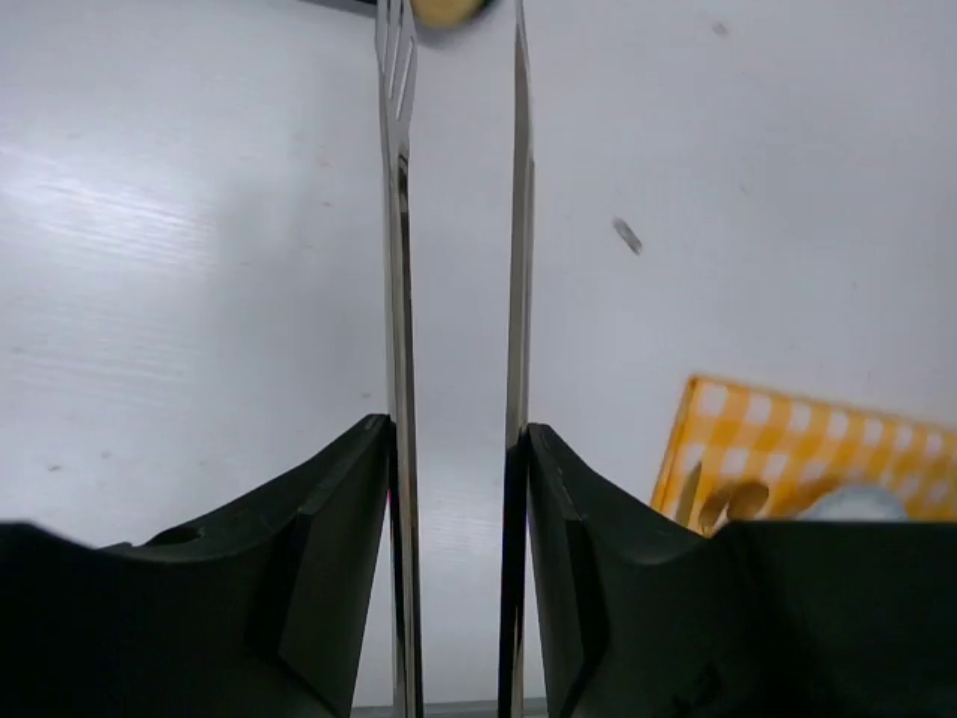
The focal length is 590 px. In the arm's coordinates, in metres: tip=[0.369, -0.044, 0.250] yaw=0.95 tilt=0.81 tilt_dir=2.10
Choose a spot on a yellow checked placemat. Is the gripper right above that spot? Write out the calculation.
Yellow checked placemat: pixel (739, 434)
Going straight down, the gripper lands at: (318, 333)
Offset right in the image ~ 0.344 m
Offset up in the image ~ -0.097 m
Image right, in the arm's axes = (cos(yaw), sin(yaw)) = (cos(0.95), sin(0.95)) = (0.582, 0.813)
Image up, in the arm's axes = (-sin(yaw), cos(yaw)) = (-0.813, 0.582)
Move = offset right * image right + offset up * image up = 0.344 * (0.582, 0.813) + (-0.097) * (-0.813, 0.582) = (0.279, 0.223) m
Goal = tip + move = (0.369, -0.044) + (0.279, 0.223) = (0.648, 0.179) m
Length of the move = sqrt(0.279**2 + 0.223**2) = 0.357 m
Lined up (within 0.02 m)? 0.357 >= 0.02, so no
